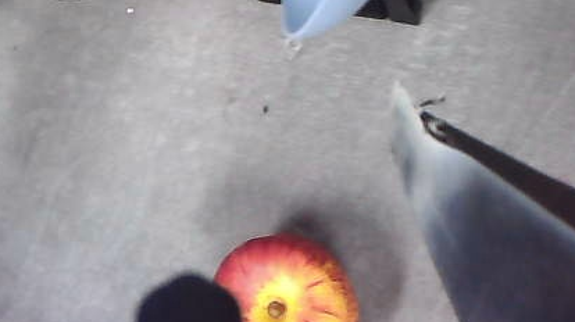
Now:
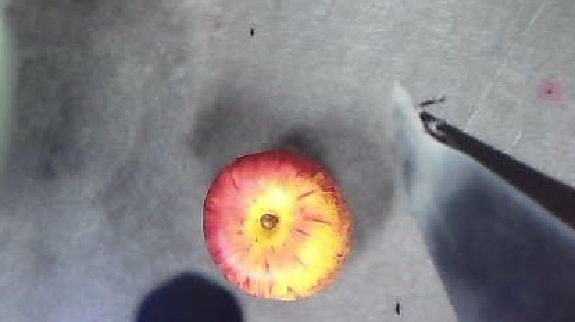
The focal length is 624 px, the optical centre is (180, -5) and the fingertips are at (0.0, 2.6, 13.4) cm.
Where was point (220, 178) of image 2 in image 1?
[228, 260]
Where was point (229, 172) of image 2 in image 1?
[238, 255]
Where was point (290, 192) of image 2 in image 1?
[299, 280]
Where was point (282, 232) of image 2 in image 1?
out of view
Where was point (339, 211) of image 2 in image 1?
[347, 302]
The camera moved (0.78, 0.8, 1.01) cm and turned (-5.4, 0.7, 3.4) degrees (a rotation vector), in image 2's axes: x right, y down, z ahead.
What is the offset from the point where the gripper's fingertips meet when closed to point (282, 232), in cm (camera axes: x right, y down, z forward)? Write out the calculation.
In image 1: out of view, so can't triangulate
Depth: about 29.3 cm
Right of the camera = (x - centre x) * depth / focal length = (282 - 180) * 29.3 / 624 = 4.8 cm
Down from the camera = (y - centre y) * depth / focal length = (232 - (-5)) * 29.3 / 624 = 11.1 cm
Offset = (right, down, depth) - fingertips = (4.8, 11.1, 29.3) - (0.0, 2.6, 13.4) = (4.8, 8.5, 15.9) cm
Is that point where the fingertips would close? no
